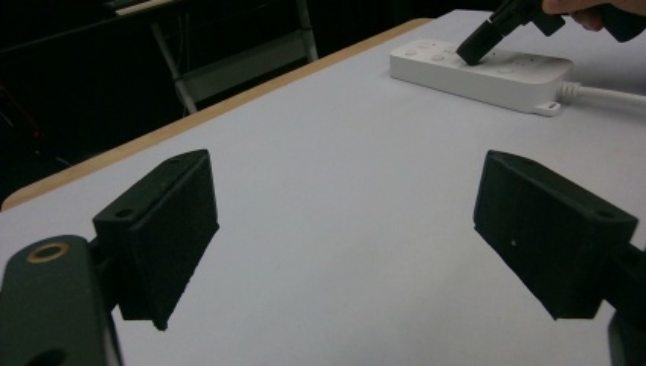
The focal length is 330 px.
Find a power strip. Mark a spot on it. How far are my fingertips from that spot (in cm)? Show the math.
Where the fingertips would meet: at (352, 189), depth ≈ 11.2 cm
Power strip: at (514, 80), depth ≈ 32.2 cm
Forward = object depth - fingertip depth = 32.2 - 11.2 = 21.0 cm
Right of the fingertips ≈ 17.7 cm
Down from the fingertips ≈ -10.3 cm
Distance = √(forward² + right² + down²) = √(21.0² + 17.7² + (-10.3)²) = 29.3 cm
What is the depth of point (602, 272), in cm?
6.9
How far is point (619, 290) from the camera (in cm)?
6.6
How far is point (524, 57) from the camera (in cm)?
35.5
